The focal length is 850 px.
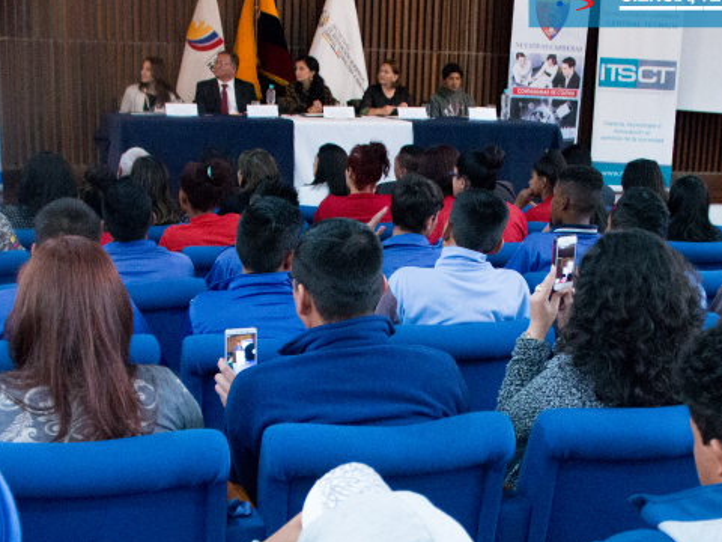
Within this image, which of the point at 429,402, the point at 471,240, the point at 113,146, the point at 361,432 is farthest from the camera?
the point at 113,146

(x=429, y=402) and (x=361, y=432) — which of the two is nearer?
(x=361, y=432)

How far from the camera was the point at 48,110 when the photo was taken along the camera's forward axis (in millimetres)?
8354

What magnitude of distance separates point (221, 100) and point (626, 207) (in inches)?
194

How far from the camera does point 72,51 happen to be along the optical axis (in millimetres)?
8339

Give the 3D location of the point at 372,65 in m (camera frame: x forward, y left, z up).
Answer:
(9.16, -0.12, 2.22)

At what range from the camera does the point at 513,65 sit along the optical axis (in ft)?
28.2

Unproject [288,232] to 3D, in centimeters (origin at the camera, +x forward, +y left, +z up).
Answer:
(240, 21, 11)

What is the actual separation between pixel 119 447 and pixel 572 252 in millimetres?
1291

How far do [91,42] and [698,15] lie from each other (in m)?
6.30

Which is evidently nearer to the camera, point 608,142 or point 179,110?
point 179,110

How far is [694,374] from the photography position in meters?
1.15

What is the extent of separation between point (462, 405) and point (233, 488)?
1.56 ft

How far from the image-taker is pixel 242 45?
27.5 feet

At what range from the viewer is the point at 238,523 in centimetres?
147

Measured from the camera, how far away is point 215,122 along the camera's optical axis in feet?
21.3

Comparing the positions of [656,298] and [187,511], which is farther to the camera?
[656,298]

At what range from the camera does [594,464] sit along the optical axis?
1486 mm

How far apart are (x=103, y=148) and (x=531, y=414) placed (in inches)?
247

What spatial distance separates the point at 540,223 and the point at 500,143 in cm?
322

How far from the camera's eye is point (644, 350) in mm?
1667

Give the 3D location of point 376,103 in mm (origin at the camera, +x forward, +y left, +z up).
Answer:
(7728, -144, 1529)

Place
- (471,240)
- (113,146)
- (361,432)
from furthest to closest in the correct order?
(113,146) → (471,240) → (361,432)
